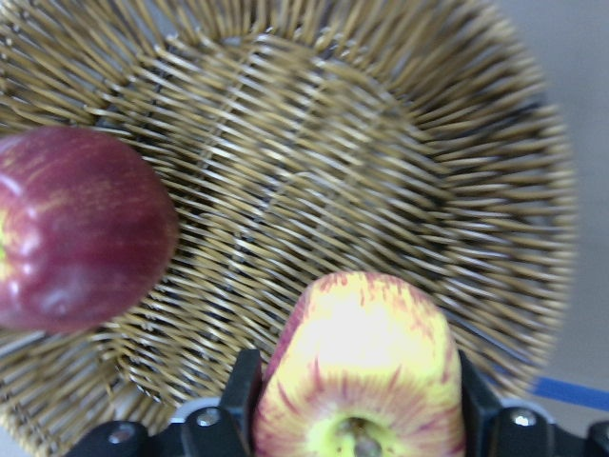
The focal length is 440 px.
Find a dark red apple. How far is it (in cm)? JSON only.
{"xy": [81, 229], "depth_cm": 13.9}
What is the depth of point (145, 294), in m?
0.175
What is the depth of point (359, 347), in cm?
11.4
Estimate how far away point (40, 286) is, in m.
0.134
